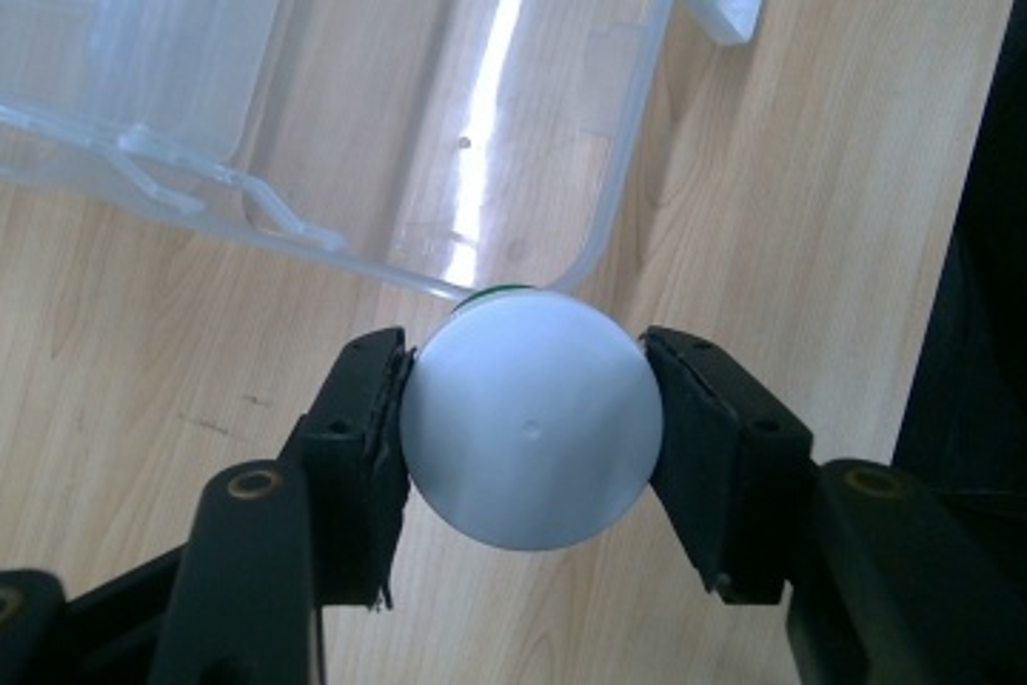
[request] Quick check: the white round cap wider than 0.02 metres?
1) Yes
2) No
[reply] 1) Yes
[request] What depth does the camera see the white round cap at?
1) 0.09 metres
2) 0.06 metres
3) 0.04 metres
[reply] 1) 0.09 metres
